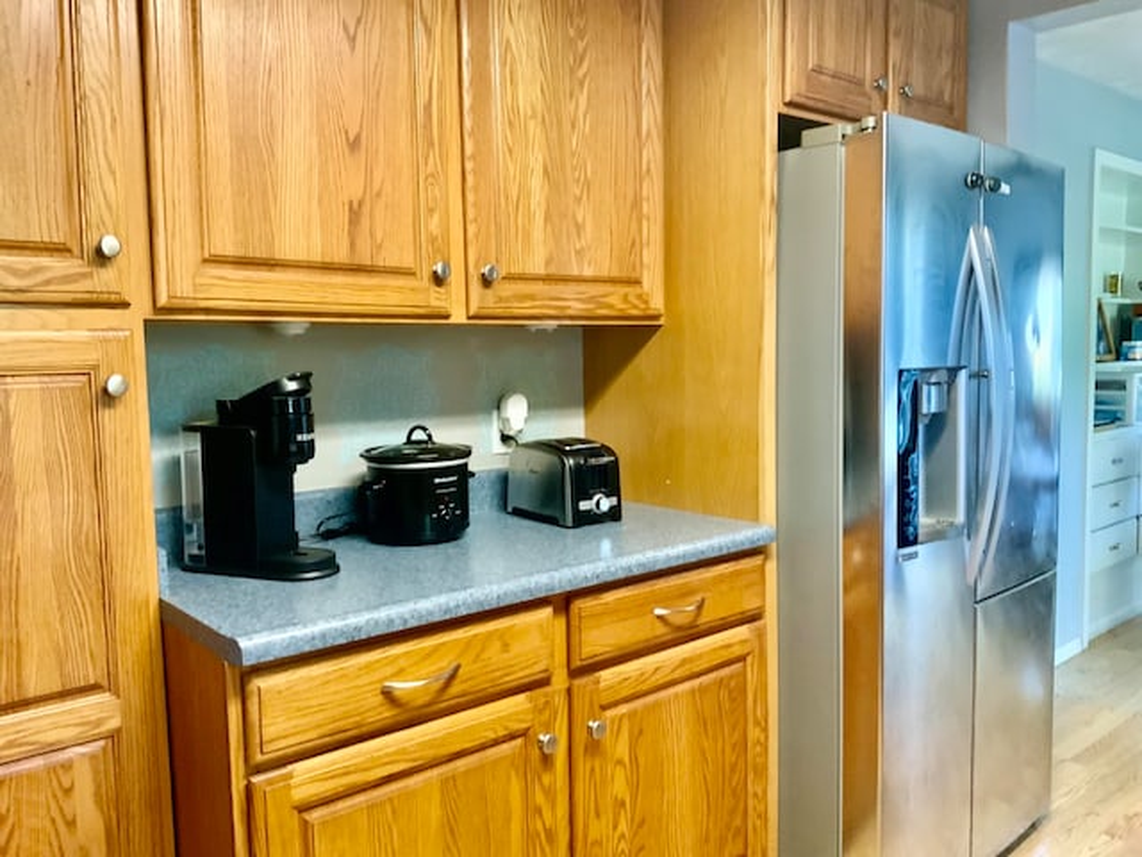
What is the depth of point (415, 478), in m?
1.82
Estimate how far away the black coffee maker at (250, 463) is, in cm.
158.6
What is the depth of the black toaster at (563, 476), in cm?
200.6
